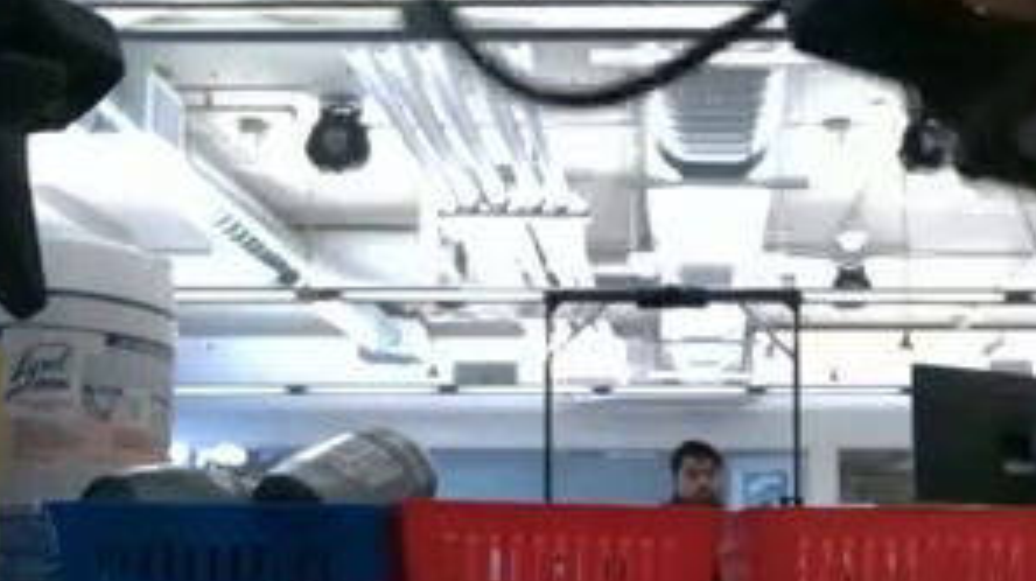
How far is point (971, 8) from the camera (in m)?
0.259
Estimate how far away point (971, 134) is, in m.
0.280
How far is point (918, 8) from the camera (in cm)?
22.7
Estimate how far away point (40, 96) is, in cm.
35.6
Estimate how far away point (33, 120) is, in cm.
39.1
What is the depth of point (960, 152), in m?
0.285
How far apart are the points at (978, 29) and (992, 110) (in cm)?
2.1
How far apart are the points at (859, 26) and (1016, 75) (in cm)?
6.2
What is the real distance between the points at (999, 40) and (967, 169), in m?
0.034
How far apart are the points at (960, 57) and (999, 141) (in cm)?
2.6
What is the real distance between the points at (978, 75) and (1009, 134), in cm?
1.9
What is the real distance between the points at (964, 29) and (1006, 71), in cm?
1.4
